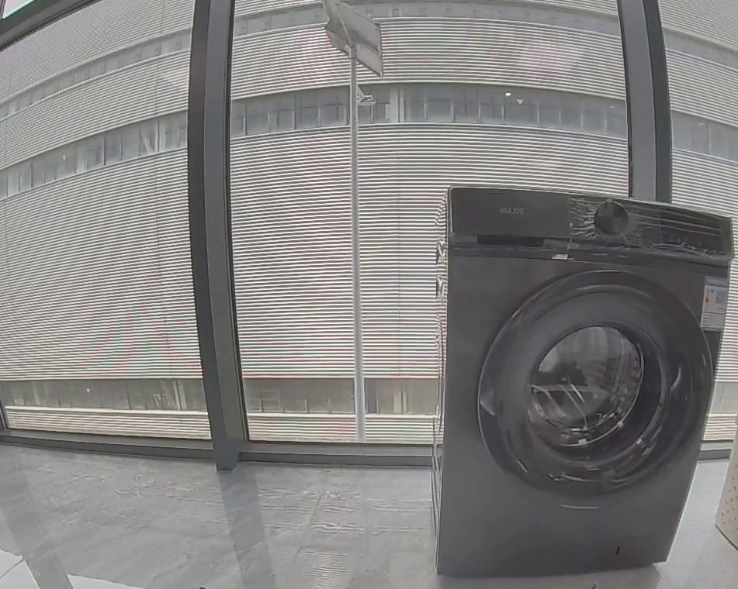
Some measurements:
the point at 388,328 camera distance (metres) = 1.40
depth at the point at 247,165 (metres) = 1.42
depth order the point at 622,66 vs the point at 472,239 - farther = point at 622,66
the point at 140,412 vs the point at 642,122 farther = point at 140,412
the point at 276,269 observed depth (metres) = 1.43
